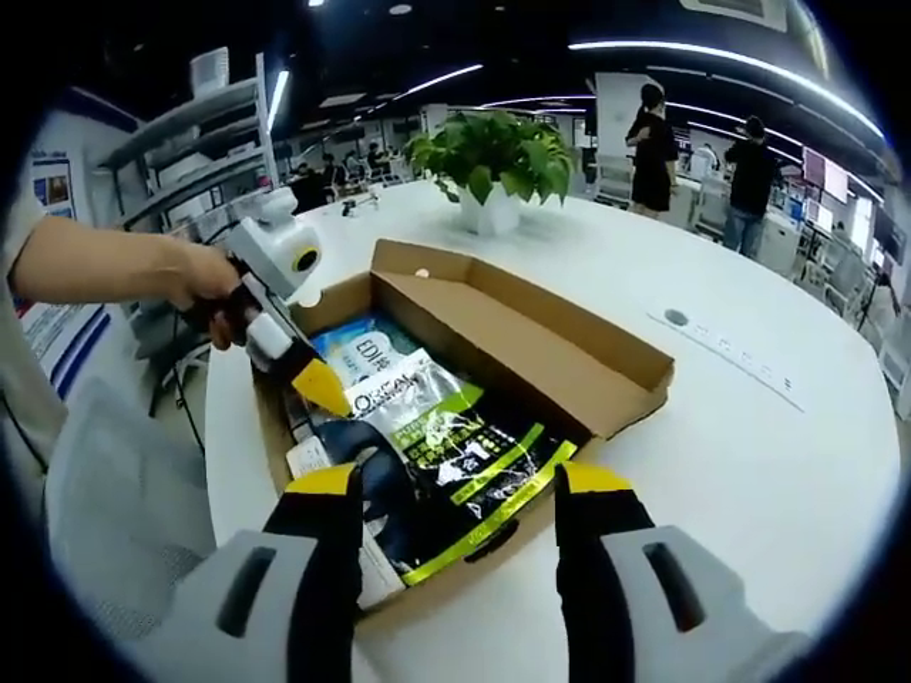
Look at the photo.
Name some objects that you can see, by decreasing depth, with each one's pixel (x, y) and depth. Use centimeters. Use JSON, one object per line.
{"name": "gray mesh chair", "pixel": [615, 174], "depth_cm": 250.8}
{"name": "green potted plant", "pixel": [488, 162], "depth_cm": 51.7}
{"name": "cardboard box", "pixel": [588, 379], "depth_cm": 22.1}
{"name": "black green snack bag", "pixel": [473, 460], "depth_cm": 16.0}

